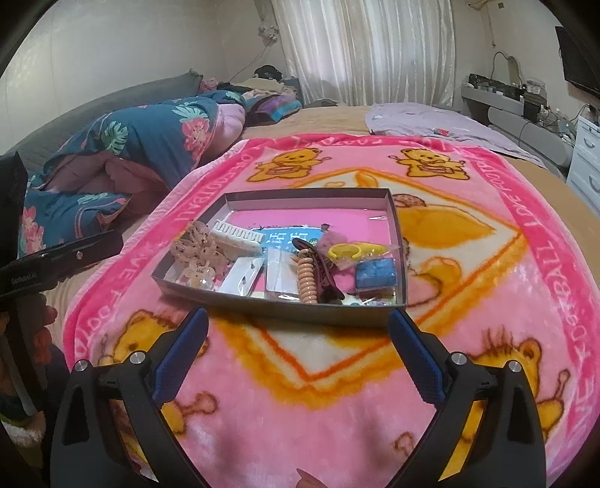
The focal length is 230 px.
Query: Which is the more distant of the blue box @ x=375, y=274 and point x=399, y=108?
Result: point x=399, y=108
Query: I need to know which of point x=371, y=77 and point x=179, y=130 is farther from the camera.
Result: point x=371, y=77
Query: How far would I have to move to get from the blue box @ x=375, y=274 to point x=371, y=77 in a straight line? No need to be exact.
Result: 272 centimetres
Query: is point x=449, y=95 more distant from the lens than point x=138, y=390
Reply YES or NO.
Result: YES
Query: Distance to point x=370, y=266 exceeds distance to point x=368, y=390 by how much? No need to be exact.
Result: 8 centimetres
